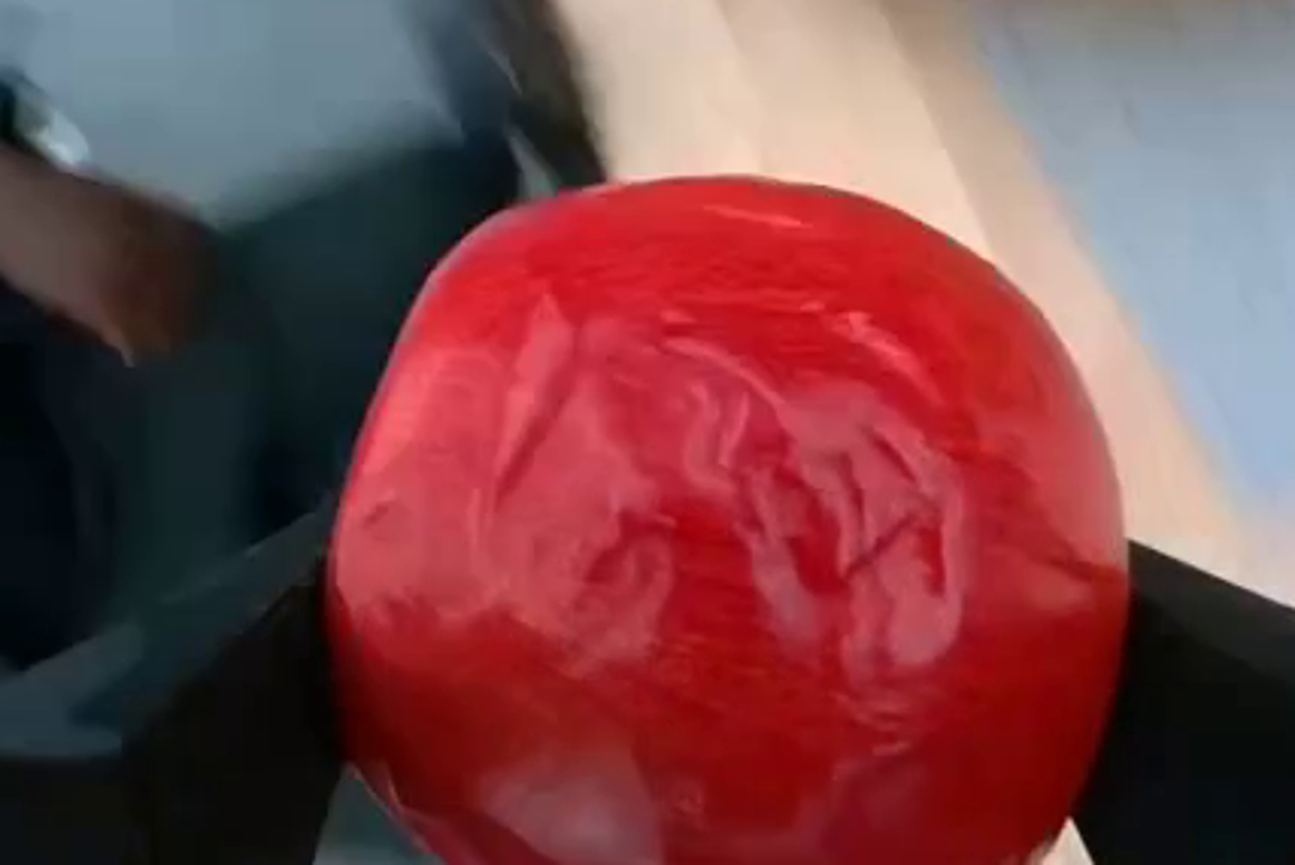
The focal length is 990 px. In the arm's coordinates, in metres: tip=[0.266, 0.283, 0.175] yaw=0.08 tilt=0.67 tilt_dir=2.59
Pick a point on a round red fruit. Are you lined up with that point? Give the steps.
Round red fruit: pixel (732, 523)
Going straight down, the gripper lands at: (698, 526)
Gap right in the image: about 0.019 m
Gap up in the image: about 0.006 m
Image right, in the arm's axes = (cos(yaw), sin(yaw)) = (cos(0.08), sin(0.08)) = (0.997, 0.080)
Image up, in the arm's axes = (-sin(yaw), cos(yaw)) = (-0.080, 0.997)
Move = gap right * image right + gap up * image up = 0.019 * (0.997, 0.080) + 0.006 * (-0.080, 0.997) = (0.018, 0.008) m
Goal = tip + move = (0.266, 0.283) + (0.018, 0.008) = (0.284, 0.291) m
Length of the move = sqrt(0.018^2 + 0.008^2) = 0.01970 m
Lined up (within 0.02 m)? 0.01970 < 0.02, so yes
